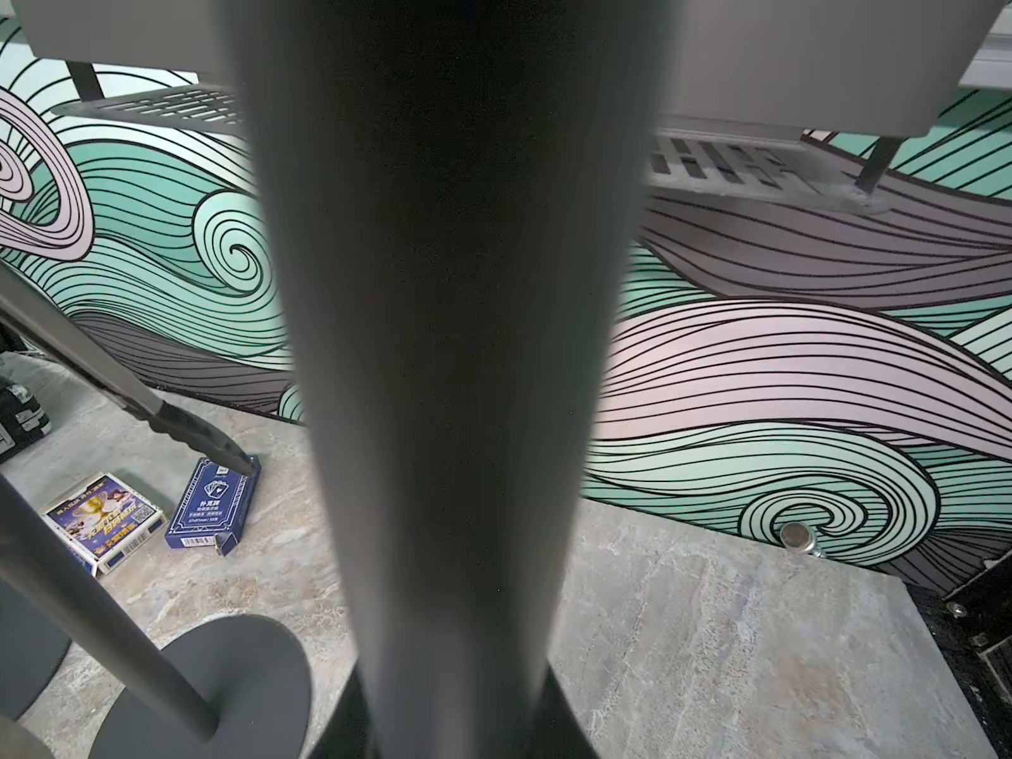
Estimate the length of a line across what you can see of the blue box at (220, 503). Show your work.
True span ≈ 6.6 cm
Opposite edges: (184, 492), (247, 511)
Span in the image = sqrt((247 - 184)^2 + (511 - 492)^2) = 66 px
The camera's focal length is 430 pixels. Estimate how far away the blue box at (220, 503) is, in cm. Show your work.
Depth = focal length * true span / span in the image = 430 * 6.6 / 66 = 43.0 cm
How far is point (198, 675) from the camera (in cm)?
32.2
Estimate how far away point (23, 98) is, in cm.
43.4
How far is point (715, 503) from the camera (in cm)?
43.9
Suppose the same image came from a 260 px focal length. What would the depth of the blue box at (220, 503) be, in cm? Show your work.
Depth = focal length * true span / span in the image = 260 * 6.6 / 66 = 26.0 cm
